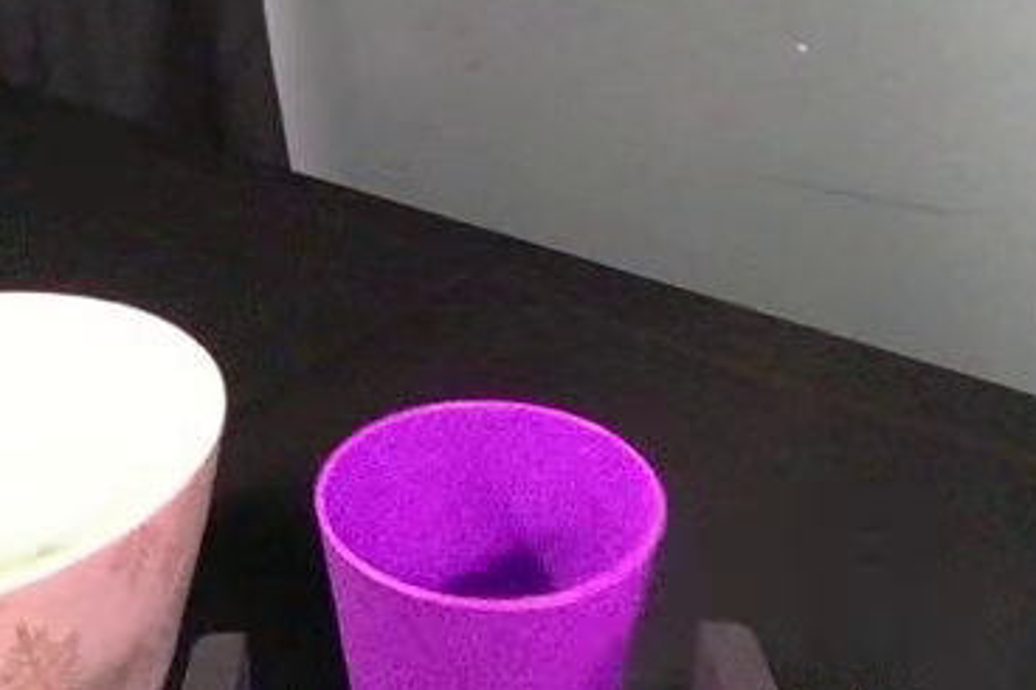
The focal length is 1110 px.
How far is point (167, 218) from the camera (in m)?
0.562
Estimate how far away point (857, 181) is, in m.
0.709
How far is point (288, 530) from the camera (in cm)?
33.6
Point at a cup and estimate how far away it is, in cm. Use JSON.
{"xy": [494, 530], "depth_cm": 24.2}
